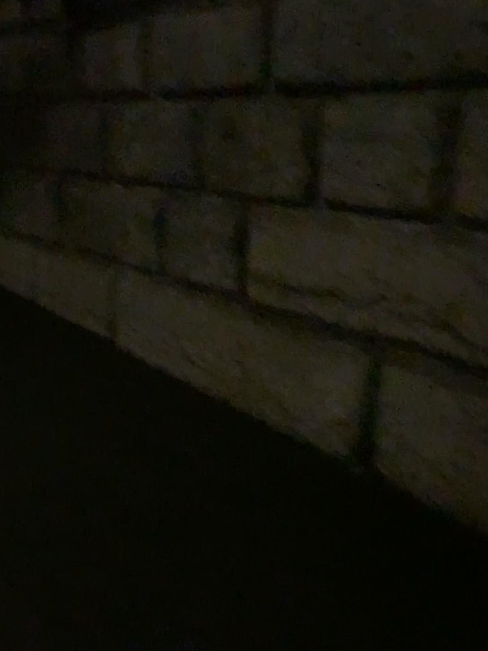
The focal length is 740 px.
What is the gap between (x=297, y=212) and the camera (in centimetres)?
303

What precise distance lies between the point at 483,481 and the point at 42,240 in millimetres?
3031

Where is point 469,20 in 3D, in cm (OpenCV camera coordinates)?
(72, -98, 237)

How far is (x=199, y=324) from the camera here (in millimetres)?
3572

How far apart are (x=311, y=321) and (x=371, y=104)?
881 mm

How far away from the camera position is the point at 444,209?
8.41ft

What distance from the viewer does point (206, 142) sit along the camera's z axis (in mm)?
3422

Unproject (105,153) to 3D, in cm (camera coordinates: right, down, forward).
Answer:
(-76, -94, 400)

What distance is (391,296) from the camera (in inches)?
107

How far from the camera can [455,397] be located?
2.62 meters

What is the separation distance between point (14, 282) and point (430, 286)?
3.12 meters

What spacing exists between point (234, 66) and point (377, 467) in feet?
5.83

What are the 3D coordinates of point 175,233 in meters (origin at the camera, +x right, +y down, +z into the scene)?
(-0.34, -0.46, 3.69)

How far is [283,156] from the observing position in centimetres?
303

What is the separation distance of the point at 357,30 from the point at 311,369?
1320 millimetres

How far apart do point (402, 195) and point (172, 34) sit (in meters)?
1.54

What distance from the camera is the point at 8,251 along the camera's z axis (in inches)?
191

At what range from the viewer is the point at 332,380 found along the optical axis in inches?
118
